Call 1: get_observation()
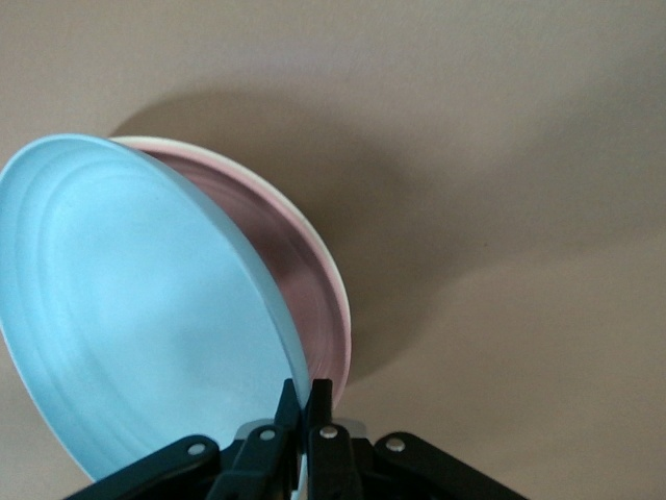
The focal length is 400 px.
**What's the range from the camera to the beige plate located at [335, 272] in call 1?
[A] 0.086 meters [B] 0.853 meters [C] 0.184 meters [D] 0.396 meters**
[C]

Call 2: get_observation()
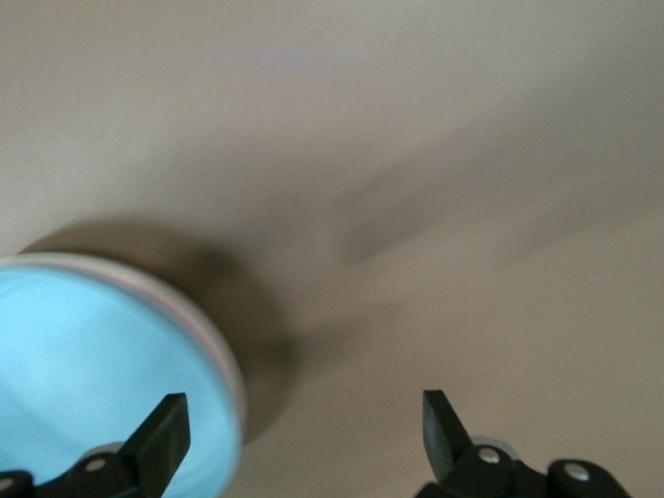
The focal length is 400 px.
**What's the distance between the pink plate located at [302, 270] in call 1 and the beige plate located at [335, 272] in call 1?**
0.021 meters

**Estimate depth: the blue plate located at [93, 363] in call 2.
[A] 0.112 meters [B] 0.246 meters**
[B]

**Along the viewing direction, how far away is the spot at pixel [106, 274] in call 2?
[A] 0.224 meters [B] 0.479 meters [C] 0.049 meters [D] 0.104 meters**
[A]

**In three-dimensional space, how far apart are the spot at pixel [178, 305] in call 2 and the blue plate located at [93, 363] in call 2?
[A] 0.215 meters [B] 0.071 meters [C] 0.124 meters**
[B]

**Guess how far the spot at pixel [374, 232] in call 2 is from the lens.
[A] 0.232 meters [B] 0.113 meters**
[A]

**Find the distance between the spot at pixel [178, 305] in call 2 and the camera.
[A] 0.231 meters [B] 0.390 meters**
[A]

